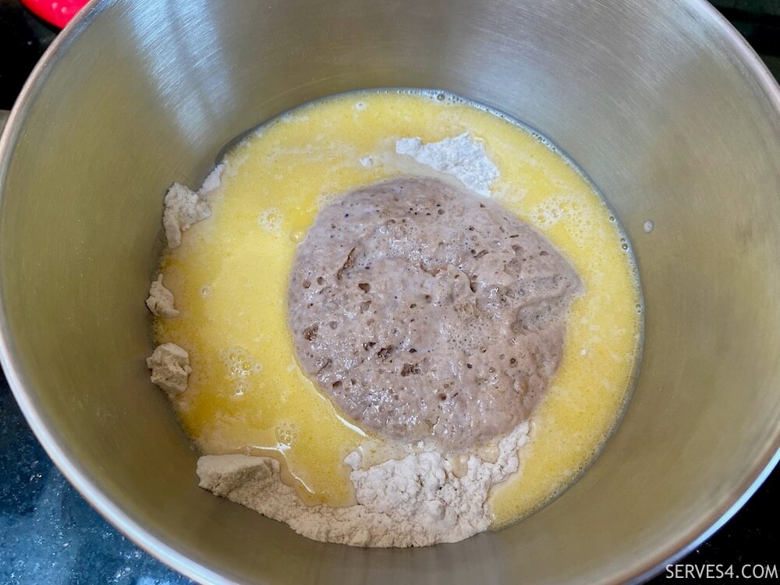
Question: Of the surface at (356, 106) and the flour clump at (380, 497), is the latter farther from the camera? (Y/N)
Answer: N

Question: In this picture, how far from the camera is the melted butter at (260, 267) (millimetres)? A rough figure will do. Number only.
Answer: 329

Question: Kindly provide the distance between the surface at (113, 121) and the melted butter at (260, 267). (Unit: millimetres) A rough figure will do. Number only.
Answer: 73

Question: Find the real distance, not the image one, between the surface at (356, 106) and the flour clump at (380, 497). (Unit: millimetres) A rough figure will do. Number only.
Answer: 161

Question: The surface at (113, 121) is less than 600 millimetres from camera, true? (Y/N)
Answer: Y

Question: Straight-line distance, the surface at (583, 476) to the surface at (251, 89) (millimetres)? A rough figure will do. Number only.
Answer: 189

